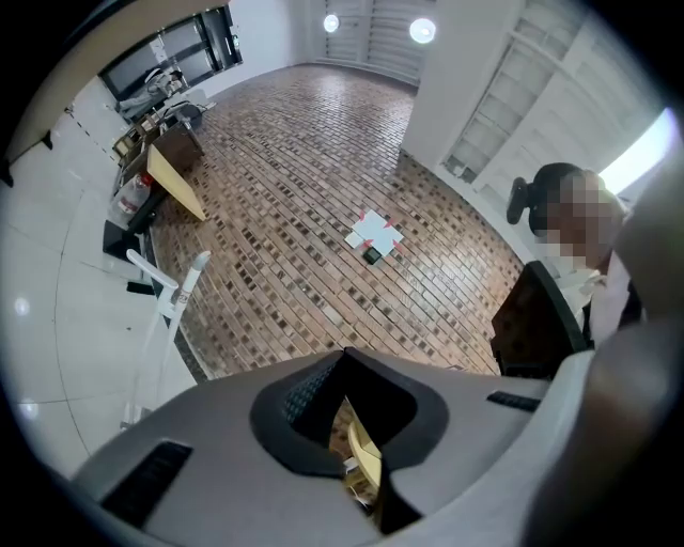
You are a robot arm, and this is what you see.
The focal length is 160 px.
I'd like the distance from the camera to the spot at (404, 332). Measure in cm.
Close to 84.1 centimeters.

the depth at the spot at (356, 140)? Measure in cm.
130.0 centimeters.

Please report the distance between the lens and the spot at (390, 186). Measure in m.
Approximately 1.130 meters.

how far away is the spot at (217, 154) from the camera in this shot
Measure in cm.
It's 125.9 centimeters away.

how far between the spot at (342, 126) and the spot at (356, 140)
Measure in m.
It's about 0.322 meters.

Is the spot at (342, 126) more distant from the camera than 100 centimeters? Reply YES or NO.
YES.

